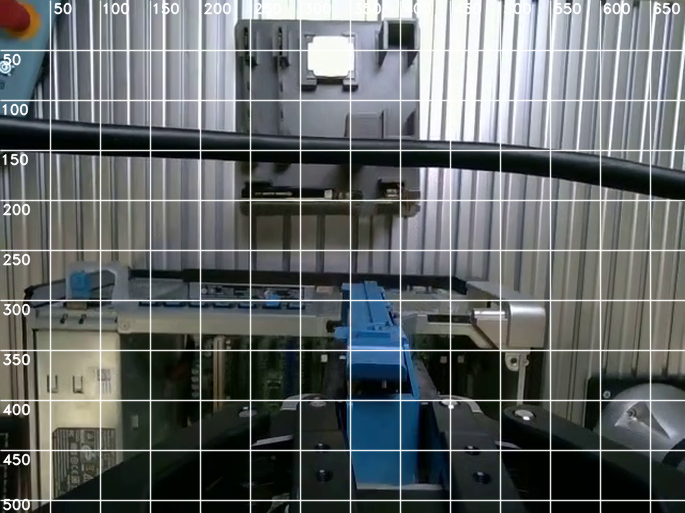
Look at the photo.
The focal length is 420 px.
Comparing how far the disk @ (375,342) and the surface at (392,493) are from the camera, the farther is the disk @ (375,342).
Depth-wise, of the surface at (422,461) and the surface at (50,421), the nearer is the surface at (422,461).
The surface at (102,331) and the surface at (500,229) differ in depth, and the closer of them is the surface at (102,331).
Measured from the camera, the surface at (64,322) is 32.3 centimeters away.
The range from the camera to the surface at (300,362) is 48.9 centimeters.
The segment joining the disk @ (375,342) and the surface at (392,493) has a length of 5.4 centimeters.
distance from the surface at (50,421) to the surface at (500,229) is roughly 48.7 centimeters
